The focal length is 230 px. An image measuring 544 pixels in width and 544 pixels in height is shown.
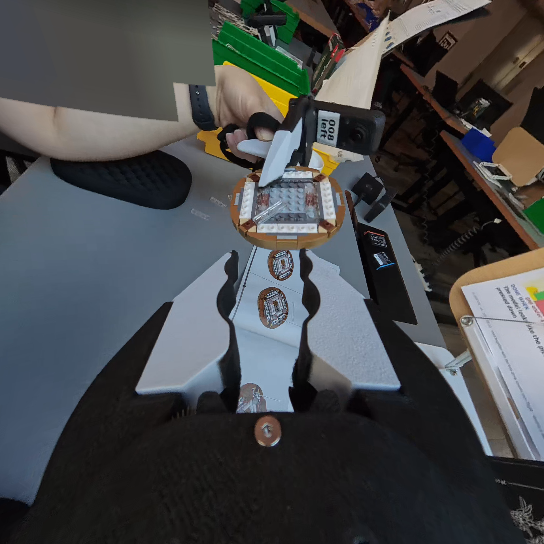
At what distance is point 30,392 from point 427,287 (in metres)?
2.044

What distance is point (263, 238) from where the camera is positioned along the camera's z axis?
0.587 ft

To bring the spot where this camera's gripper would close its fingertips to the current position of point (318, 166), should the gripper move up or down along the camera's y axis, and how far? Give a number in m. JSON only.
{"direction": "up", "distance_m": 0.200}

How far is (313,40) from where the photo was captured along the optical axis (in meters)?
1.474

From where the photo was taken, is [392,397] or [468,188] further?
[468,188]

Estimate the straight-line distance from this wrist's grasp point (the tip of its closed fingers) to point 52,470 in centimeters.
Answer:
12.7

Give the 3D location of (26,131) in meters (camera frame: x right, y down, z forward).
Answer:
(-0.303, -0.173, 0.282)

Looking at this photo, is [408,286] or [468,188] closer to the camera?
[408,286]

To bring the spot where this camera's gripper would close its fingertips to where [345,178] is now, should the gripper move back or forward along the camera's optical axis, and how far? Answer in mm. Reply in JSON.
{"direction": "forward", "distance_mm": 520}

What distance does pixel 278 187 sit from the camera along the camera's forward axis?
0.213 m

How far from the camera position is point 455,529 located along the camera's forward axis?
0.038m

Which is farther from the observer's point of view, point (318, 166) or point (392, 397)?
point (318, 166)

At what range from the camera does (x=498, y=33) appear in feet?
16.289

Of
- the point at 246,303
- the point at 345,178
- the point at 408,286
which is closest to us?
the point at 246,303

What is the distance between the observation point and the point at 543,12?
15.031 feet

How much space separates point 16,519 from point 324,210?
32.8 centimetres

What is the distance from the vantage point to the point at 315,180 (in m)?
0.217

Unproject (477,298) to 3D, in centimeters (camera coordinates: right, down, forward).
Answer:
(27.2, 3.5, 30.2)

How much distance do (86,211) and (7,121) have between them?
12.1cm

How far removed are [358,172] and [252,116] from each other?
0.599 metres

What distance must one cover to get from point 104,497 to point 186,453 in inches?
0.56

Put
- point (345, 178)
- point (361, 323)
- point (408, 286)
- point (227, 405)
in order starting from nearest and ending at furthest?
point (361, 323), point (227, 405), point (408, 286), point (345, 178)

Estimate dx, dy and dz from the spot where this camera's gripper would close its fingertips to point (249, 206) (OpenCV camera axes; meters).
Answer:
(-0.018, -0.043, 0.044)

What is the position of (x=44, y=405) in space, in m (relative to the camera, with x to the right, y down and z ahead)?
(-0.209, 0.122, 0.209)

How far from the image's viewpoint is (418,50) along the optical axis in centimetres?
346.2

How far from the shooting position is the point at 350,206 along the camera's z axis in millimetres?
604

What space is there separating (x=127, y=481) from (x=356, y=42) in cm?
547.7
